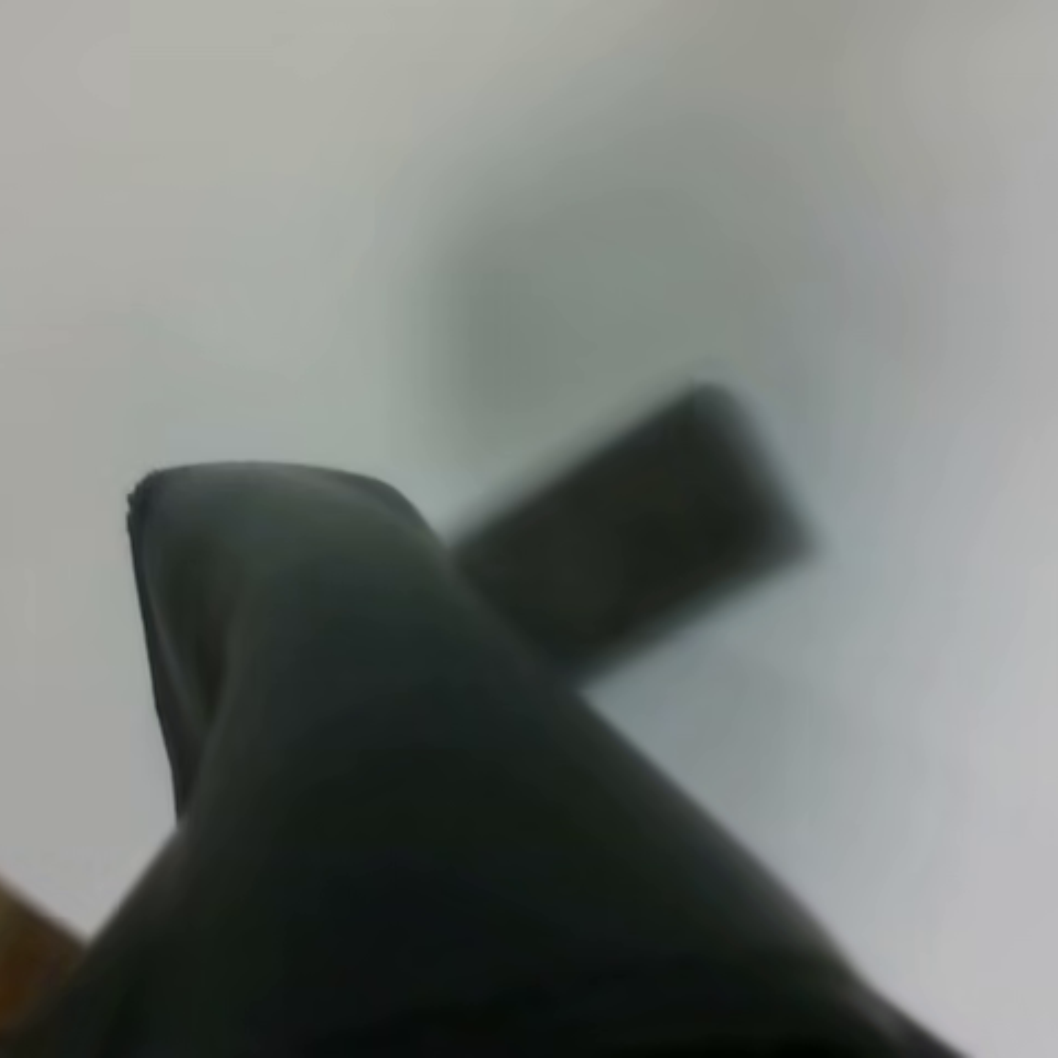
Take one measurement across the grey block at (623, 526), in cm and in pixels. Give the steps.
True size ~ 5.6 cm
Edge pixels: (584, 458), (680, 624)
Size in pixels = sqrt((680 - 584)**2 + (624 - 458)**2) = 192 px
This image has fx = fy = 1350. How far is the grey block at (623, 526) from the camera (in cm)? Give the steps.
Depth = focal length * true size / size in pixels = 1350 * 5.6 / 192 = 39.4 cm
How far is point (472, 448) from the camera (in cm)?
40.6
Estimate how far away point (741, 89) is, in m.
0.37
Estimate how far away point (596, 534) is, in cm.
38.5
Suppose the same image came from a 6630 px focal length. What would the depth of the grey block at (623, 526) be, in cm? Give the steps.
Depth = focal length * true size / size in pixels = 6630 * 5.6 / 192 = 193.4 cm
